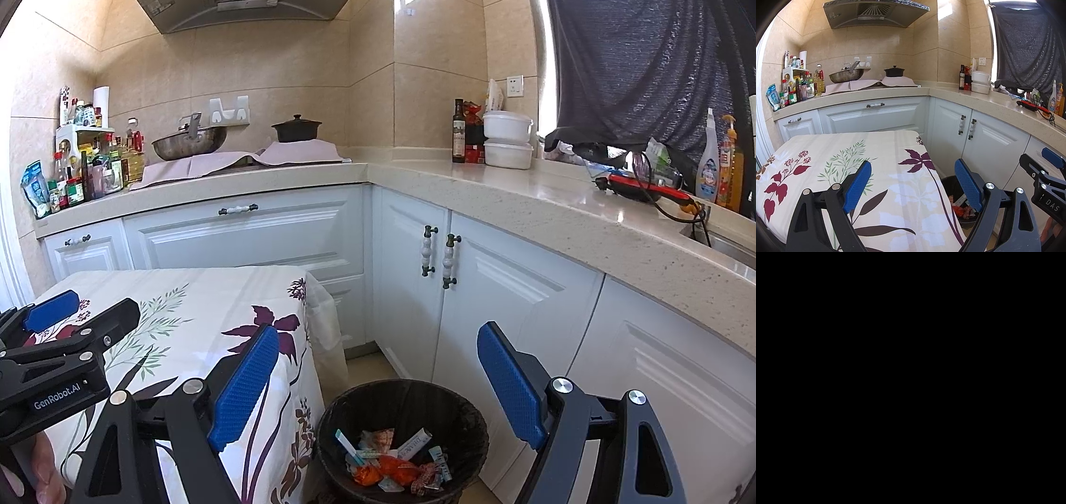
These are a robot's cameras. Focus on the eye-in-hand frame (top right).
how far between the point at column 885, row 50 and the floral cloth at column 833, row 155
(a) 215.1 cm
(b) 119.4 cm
b
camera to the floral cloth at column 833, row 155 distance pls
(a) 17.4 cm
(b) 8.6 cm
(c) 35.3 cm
c
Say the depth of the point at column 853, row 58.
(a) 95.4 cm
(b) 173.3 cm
a
